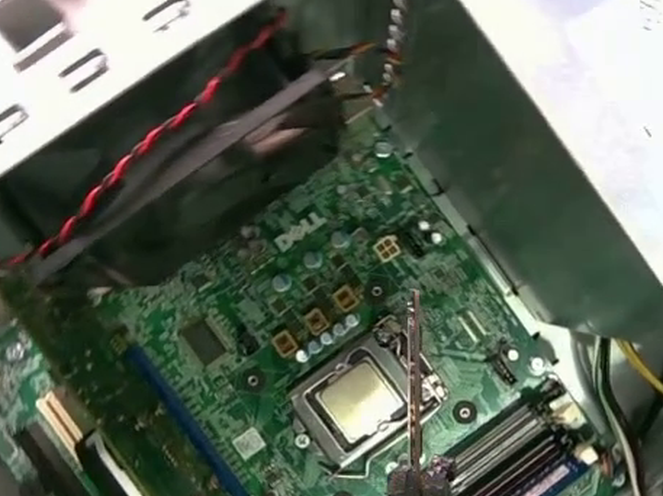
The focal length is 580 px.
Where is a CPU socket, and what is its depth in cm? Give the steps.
Location: (350, 403)
Opposite edges: (330, 362), (382, 442)
Span in the image = √((382 - 330)² + (442 - 362)²) = 95 px
Real span ≈ 4.7 cm
Depth = focal length · real span / span in the image = 580 · 4.7 / 95 = 28.7 cm
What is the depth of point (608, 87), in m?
0.15
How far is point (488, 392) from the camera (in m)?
0.29
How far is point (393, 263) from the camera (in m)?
0.29
